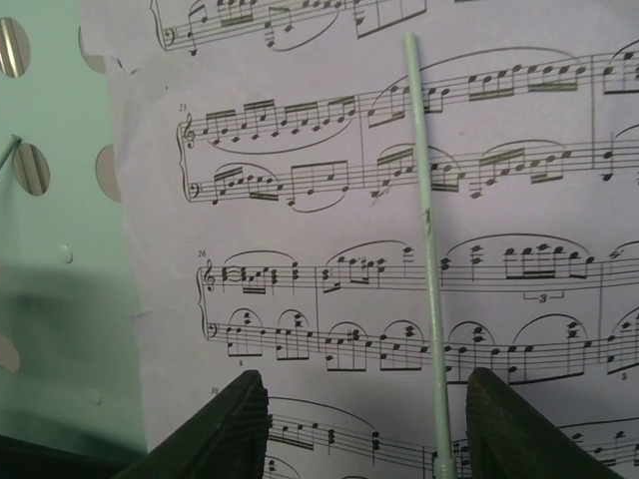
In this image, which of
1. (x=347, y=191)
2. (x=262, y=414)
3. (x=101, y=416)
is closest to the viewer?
(x=262, y=414)

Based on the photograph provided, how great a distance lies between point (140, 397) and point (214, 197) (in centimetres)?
9.2

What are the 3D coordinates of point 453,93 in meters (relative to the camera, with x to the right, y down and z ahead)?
(0.032, -0.035, 0.099)

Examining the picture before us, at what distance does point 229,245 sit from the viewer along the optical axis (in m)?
0.137

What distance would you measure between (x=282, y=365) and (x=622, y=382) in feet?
0.301

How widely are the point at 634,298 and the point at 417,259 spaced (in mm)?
50

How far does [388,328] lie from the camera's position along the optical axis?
0.383ft

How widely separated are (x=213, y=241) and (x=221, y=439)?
3.12 inches

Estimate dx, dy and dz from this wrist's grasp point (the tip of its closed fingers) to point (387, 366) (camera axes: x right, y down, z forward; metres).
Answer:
(0.007, 0.000, 0.022)

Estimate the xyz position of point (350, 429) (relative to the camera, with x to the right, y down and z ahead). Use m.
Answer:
(0.009, 0.056, 0.125)

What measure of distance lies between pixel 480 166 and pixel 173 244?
3.98 inches

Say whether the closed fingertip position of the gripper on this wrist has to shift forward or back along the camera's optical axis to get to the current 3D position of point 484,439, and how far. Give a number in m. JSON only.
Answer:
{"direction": "back", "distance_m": 0.017}

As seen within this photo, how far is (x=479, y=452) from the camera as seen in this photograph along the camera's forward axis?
81 mm

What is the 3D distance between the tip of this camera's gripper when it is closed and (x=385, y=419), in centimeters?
2.8

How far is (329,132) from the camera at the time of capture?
0.379 feet

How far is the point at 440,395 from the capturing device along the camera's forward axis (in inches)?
4.12

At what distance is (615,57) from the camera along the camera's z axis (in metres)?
0.082

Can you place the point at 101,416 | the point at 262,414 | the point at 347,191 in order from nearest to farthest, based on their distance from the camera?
the point at 262,414
the point at 347,191
the point at 101,416

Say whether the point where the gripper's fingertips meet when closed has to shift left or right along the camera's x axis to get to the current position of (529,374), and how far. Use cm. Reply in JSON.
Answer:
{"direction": "right", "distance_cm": 4.1}

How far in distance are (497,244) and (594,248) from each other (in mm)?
21

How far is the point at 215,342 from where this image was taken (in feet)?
0.473

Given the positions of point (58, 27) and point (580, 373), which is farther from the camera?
point (58, 27)

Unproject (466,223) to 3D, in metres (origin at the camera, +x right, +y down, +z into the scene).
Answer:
(0.036, -0.004, 0.103)

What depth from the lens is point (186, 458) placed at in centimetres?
6.1

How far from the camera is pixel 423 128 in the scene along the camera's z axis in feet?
0.332

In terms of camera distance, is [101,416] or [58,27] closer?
[58,27]

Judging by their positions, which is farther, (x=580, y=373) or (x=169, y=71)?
(x=169, y=71)
